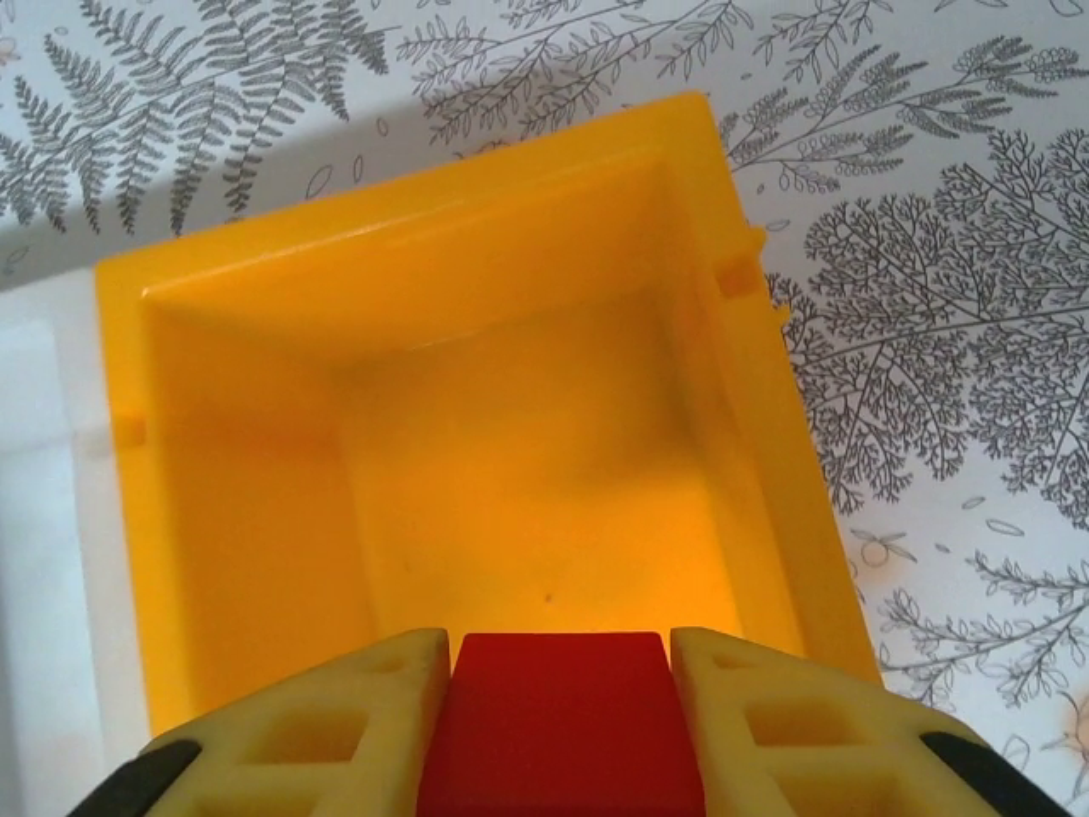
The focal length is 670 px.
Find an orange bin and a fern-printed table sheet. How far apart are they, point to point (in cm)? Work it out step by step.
Orange bin: pixel (482, 392), depth ~ 19.0 cm
Fern-printed table sheet: pixel (906, 137), depth ~ 18.6 cm
Gap across the image ~ 14.0 cm
Depth gap = 19.0 - 18.6 = 0.4 cm
Straight-line distance = sqrt(gap across the image**2 + depth gap**2) = sqrt(14.0**2 + 0.4**2) = 14.0 cm
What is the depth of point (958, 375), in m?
0.177
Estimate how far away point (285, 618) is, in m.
0.140
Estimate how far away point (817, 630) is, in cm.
10.4
